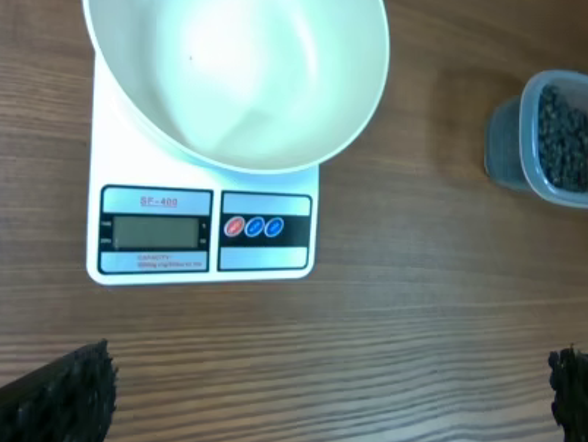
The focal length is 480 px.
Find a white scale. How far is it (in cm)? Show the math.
Position in the image: (192, 221)
Endpoints: (91, 172), (317, 182)
Apparent size = √((317 − 91)² + (182 − 172)²) = 226 px
Physical size ≈ 14.9 cm
Depth = focal length × physical size / apparent size = 480 × 14.9 / 226 = 31.6 cm
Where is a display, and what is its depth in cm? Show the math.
Position in the image: (144, 233)
Endpoints: (113, 232), (198, 232)
Apparent size = 198 − 113 = 85 px
Physical size ≈ 5.1 cm
Depth = focal length × physical size / apparent size = 480 × 5.1 / 85 = 28.8 cm
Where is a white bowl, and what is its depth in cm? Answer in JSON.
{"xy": [237, 28], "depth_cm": 31.1}
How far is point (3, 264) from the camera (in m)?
0.277
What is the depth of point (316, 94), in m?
0.328
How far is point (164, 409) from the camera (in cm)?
31.8
